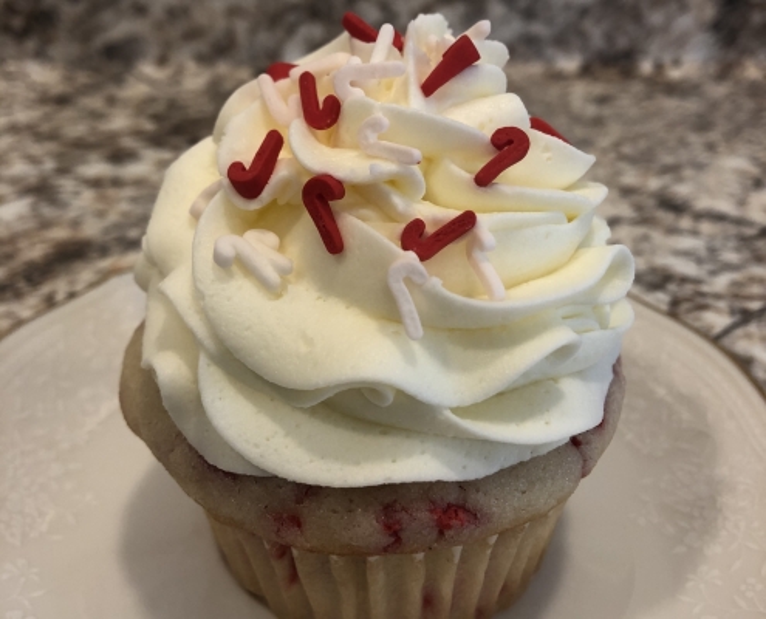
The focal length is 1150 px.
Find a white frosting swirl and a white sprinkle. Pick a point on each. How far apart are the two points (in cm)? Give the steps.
White frosting swirl: pixel (341, 308), depth ≈ 15.4 cm
White sprinkle: pixel (404, 294), depth ≈ 14.8 cm
Gap across the image ≈ 0.9 cm
Depth gap = 15.4 − 14.8 = 0.6 cm
Total distance = √(gap across the image² + depth gap²) = √(0.9² + 0.6²) = 1.1 cm
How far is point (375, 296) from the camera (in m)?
0.153
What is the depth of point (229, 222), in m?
0.163
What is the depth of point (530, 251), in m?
0.160
